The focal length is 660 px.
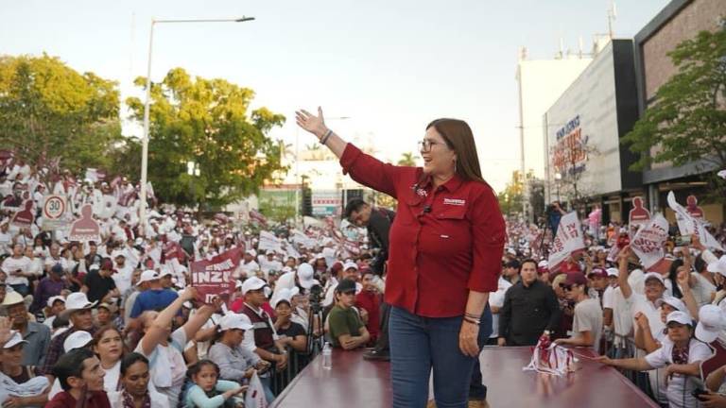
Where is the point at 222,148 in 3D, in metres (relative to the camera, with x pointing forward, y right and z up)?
(44.72, -9.45, 3.72)

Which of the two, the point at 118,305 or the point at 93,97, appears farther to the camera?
the point at 93,97

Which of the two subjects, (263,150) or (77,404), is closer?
(77,404)

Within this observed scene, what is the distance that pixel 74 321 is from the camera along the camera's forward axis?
6.61 meters

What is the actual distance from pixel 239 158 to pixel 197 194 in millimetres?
3733

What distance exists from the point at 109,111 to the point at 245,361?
123 feet

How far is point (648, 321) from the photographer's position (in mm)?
6445

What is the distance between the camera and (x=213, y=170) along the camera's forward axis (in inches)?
1766

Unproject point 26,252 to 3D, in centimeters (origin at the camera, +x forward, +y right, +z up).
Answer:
(1324, -670, -97)

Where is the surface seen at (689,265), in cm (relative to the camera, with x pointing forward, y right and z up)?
(731, 359, -68)

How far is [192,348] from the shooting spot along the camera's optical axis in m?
6.18

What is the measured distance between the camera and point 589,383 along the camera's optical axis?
536 cm

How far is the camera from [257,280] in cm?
735

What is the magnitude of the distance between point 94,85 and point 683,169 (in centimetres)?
3722

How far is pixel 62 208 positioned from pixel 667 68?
30380 mm

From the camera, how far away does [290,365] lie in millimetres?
7711

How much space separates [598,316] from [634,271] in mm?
2323

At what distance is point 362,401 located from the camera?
490cm

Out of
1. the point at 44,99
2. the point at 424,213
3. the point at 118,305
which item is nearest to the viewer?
the point at 424,213

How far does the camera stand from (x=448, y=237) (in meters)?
2.87

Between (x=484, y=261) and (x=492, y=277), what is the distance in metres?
0.08

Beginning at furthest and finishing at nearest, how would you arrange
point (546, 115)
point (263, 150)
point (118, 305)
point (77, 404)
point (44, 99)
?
point (546, 115) > point (263, 150) > point (44, 99) > point (118, 305) > point (77, 404)

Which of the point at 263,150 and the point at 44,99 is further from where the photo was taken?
the point at 263,150
